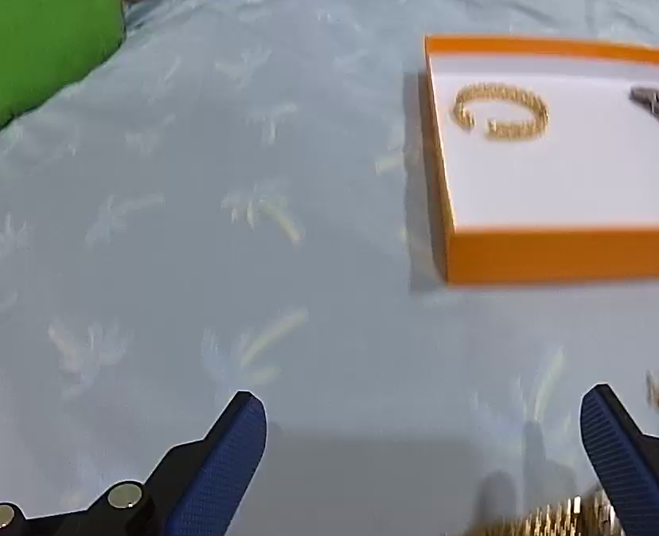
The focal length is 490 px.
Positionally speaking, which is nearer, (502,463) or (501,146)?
(502,463)

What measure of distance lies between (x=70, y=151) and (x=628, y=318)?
1.209ft

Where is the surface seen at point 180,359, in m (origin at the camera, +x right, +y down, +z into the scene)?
(-0.061, 0.036, 0.188)

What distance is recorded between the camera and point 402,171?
0.25 meters

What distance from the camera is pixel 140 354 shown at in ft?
0.63

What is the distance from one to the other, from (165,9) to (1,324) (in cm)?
41.3

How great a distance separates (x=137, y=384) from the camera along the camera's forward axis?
0.599 feet

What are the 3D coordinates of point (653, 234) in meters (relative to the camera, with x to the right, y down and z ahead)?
(0.124, -0.013, 0.158)

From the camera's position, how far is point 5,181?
12.49 inches

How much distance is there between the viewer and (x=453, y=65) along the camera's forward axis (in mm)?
318

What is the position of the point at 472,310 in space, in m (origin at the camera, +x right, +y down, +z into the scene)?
(0.055, 0.017, 0.185)

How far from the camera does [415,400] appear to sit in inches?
6.39

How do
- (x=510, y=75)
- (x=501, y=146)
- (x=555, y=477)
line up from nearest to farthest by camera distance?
(x=555, y=477), (x=501, y=146), (x=510, y=75)

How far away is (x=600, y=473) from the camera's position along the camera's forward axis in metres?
0.09

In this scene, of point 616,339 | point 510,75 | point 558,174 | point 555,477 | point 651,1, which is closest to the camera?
point 555,477

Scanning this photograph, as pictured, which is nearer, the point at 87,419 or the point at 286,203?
the point at 87,419

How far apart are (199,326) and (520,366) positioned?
5.04 inches

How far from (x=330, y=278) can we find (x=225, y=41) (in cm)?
28.6

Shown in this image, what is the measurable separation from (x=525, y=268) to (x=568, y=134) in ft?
0.43

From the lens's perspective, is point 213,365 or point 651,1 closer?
point 213,365

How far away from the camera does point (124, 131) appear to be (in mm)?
329

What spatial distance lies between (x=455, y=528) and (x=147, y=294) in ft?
0.53

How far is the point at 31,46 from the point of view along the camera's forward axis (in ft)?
1.31
